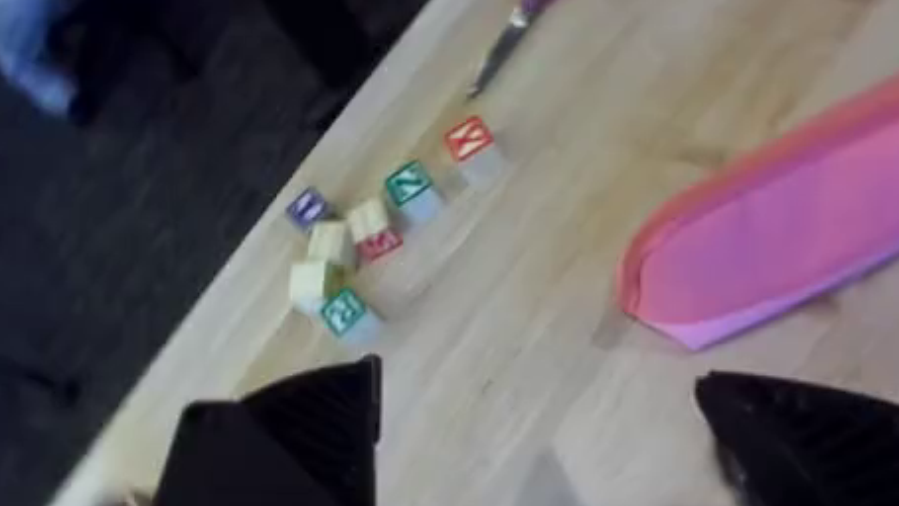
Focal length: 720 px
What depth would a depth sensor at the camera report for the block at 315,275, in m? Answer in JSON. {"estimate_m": 0.543}
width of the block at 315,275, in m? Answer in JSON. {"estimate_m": 0.038}
